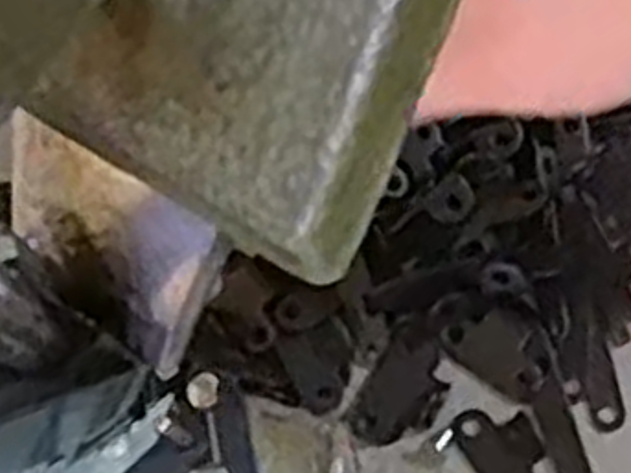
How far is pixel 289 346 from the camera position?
325 millimetres

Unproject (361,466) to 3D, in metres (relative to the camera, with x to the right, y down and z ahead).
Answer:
(0.011, 0.056, 0.318)

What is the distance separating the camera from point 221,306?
0.33 meters

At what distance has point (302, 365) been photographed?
324 millimetres

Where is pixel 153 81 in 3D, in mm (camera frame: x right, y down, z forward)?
(-19, -19, 162)

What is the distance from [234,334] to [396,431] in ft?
0.15

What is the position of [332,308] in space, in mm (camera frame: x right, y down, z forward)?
(4, 18, 329)

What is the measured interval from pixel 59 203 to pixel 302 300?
0.14 meters

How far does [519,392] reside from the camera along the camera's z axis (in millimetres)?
313

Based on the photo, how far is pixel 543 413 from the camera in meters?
0.31

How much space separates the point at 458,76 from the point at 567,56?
2.2 centimetres

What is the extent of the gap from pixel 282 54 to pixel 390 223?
18.2 centimetres

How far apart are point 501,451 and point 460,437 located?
11 millimetres

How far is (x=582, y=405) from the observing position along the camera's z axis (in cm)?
31.2

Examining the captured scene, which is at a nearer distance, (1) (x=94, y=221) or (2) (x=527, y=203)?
(1) (x=94, y=221)

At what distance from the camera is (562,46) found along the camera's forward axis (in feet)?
0.83

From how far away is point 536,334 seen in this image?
0.32 metres

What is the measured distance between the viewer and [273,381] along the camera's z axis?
1.053ft

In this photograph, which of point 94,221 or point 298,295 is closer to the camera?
point 94,221

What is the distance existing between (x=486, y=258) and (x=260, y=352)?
6.0 cm
